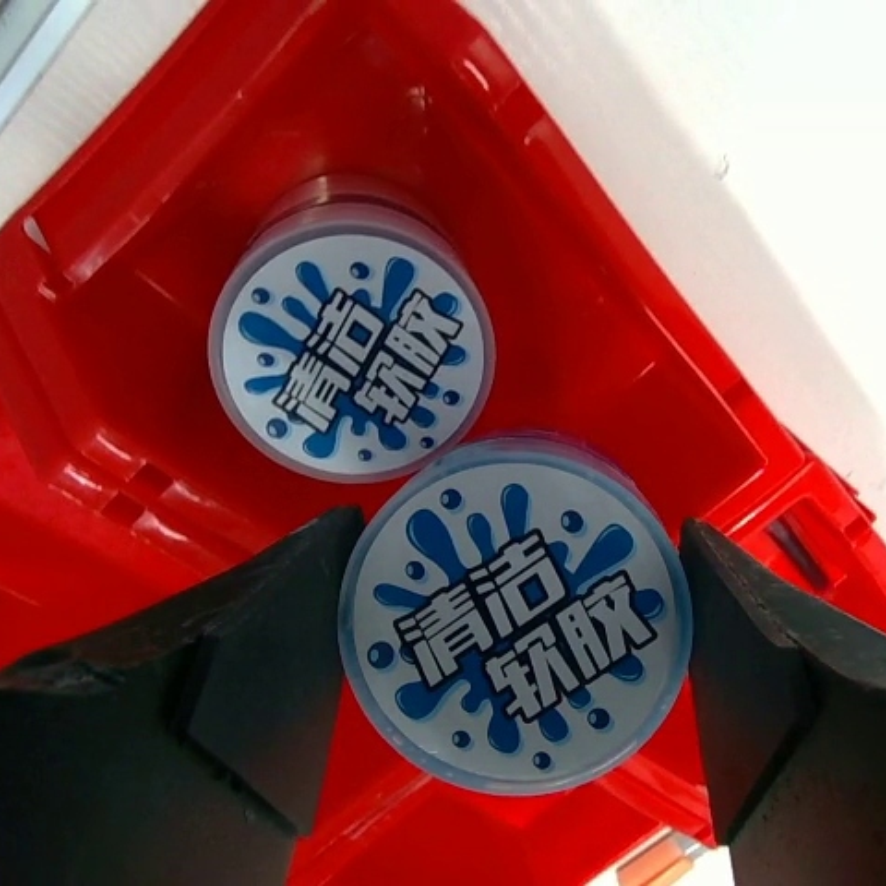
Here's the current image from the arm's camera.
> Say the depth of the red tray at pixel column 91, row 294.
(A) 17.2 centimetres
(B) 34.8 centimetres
(A) 17.2 centimetres
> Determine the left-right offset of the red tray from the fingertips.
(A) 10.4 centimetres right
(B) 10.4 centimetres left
(B) 10.4 centimetres left
